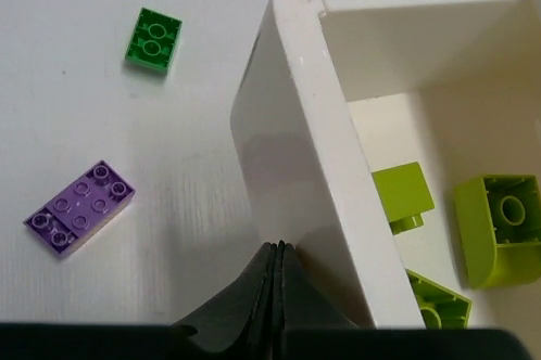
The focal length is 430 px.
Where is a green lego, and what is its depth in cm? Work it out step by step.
Pixel: (153, 41)
Opposite edges: (133, 34), (174, 48)
Span in pixels = sqrt((174 - 133)^2 + (48 - 34)^2) = 43 px
Real span: about 3.2 cm
Depth = focal length * real span / span in pixels = 430 * 3.2 / 43 = 32.0 cm
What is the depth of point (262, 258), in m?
0.126
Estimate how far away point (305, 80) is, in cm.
12.2
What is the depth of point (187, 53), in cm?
35.4
